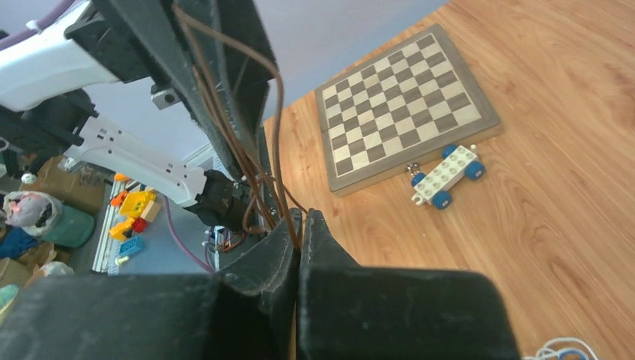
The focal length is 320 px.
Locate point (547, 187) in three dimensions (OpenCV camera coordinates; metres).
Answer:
(0.308, 0.012, 0.420)

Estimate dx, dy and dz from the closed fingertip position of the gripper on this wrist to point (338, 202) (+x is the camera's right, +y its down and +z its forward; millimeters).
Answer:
(50, 25, 435)

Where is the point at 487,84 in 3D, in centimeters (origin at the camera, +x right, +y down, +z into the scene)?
(29.3, -15.9, 54.1)

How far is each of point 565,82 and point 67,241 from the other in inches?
128.93

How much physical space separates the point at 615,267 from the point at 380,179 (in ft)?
1.030

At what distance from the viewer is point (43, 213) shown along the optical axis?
2.425 meters

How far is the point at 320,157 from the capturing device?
662 mm

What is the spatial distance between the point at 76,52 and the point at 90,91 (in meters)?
0.532

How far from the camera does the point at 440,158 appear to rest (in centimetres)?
51.9

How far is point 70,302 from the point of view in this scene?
0.031m

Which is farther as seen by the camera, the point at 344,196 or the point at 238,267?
the point at 344,196

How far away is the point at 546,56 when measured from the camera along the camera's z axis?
0.510 m

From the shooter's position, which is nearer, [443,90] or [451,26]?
[443,90]

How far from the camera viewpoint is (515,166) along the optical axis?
1.487 feet

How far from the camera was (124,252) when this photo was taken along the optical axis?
0.825m

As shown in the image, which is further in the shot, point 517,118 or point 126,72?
point 517,118

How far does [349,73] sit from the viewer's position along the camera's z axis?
27.67 inches

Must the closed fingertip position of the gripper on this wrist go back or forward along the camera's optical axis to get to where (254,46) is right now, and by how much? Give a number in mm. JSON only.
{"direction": "forward", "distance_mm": 25}

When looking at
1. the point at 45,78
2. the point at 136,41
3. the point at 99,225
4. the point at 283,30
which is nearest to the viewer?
the point at 136,41

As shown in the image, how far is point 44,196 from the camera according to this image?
2.463m

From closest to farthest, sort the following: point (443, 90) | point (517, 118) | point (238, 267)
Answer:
point (238, 267) → point (517, 118) → point (443, 90)

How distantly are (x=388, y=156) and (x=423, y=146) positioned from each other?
0.059 m

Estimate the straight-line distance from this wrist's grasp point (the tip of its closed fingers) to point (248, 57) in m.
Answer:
0.089

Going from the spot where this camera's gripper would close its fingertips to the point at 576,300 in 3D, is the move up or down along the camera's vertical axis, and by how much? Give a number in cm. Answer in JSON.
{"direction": "down", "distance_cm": 11.7}

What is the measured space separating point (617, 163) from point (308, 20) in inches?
23.26

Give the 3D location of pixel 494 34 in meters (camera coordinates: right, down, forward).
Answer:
(0.330, -0.263, 0.583)

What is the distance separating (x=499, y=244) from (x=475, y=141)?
6.46 inches
